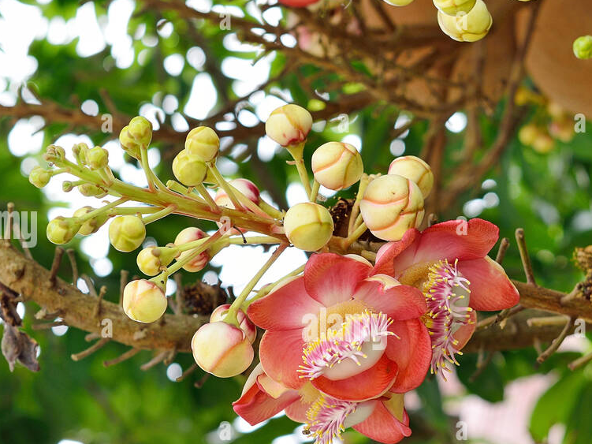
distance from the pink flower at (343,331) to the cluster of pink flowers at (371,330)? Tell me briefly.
I get 1.5 cm.
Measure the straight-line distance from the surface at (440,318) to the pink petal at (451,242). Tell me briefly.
About 4.0 cm.
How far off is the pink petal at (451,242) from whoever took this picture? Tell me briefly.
Depth: 80.8 cm.
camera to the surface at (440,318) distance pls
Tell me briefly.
I'd estimate 80.7 cm.
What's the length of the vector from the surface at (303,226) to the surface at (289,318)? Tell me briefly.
Close to 6.5 cm.
